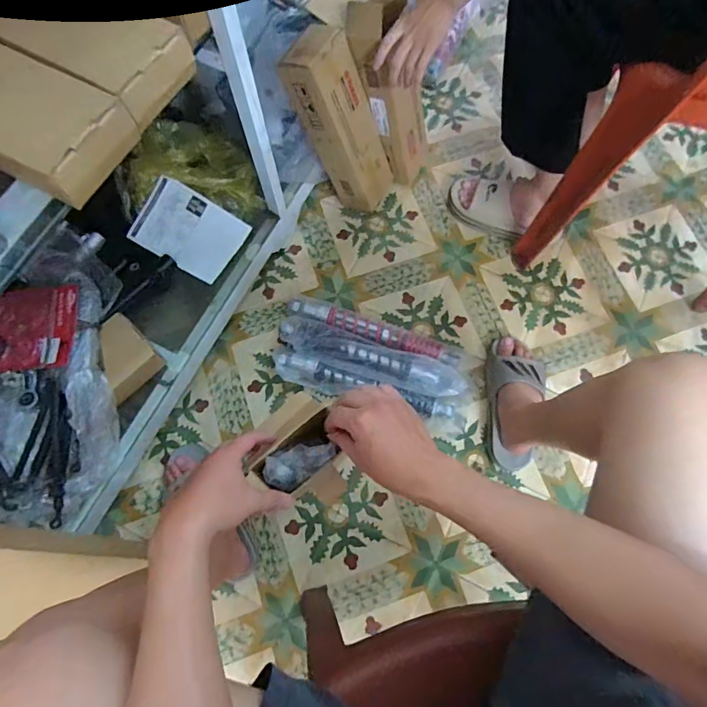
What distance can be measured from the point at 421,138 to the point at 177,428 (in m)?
0.828

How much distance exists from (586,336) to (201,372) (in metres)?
0.819

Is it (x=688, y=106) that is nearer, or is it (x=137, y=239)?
(x=688, y=106)

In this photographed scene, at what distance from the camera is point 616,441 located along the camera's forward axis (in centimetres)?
44.3

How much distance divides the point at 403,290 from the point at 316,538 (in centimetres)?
54.0

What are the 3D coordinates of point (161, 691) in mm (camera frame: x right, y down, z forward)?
(-134, 236, 312)

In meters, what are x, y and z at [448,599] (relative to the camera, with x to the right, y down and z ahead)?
(0.168, 0.434, 0.786)

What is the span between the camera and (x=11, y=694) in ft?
1.024

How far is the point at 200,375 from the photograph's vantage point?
932mm

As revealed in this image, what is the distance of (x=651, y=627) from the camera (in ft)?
0.960

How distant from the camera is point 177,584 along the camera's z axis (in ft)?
1.140

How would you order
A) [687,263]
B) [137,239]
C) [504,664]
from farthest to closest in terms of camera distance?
[687,263] > [137,239] > [504,664]

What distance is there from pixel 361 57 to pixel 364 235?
34.3 centimetres

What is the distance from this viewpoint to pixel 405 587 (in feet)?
2.635

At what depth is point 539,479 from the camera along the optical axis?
850mm

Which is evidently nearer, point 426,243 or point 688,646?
point 688,646

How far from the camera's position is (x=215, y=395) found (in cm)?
91.7

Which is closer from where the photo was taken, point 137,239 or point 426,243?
point 137,239

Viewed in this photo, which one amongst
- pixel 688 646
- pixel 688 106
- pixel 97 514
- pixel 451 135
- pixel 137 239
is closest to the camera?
pixel 688 646

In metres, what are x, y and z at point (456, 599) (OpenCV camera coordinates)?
(0.181, 0.433, 0.784)

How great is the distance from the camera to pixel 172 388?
2.720 feet

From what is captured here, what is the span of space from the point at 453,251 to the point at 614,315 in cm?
37.3

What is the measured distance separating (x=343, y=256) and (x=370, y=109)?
0.984 feet
